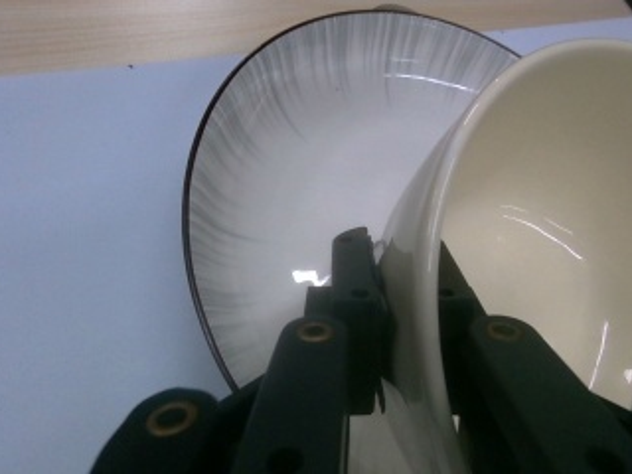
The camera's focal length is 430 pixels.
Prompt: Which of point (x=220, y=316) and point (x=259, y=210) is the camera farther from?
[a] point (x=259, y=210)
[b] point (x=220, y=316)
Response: a

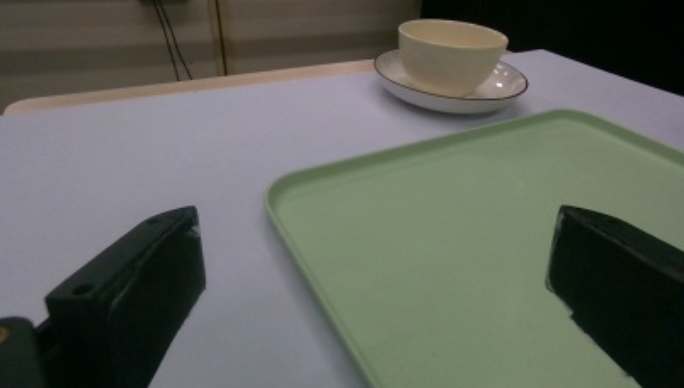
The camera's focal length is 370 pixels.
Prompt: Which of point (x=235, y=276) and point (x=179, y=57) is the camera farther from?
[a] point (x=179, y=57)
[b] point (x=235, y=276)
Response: a

